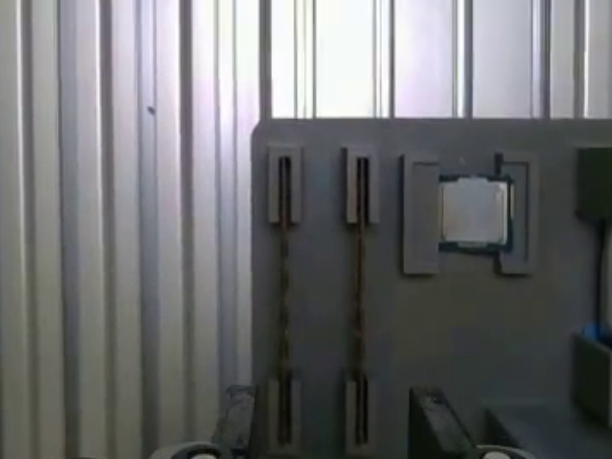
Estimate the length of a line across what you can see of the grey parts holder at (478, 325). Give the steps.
Physical size ≈ 16.9 cm
Edges: (253, 316), (595, 316)
Apparent size = 595 − 253 = 342 px
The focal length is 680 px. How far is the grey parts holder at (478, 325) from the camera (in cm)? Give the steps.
Distance from the camera = focal length × physical size / apparent size = 680 × 16.9 / 342 = 33.6 cm
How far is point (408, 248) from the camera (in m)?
0.33
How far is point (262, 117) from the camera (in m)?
0.34
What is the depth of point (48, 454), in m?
0.34
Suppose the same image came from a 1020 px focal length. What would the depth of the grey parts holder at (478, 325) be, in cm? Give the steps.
Distance from the camera = focal length × physical size / apparent size = 1020 × 16.9 / 342 = 50.4 cm
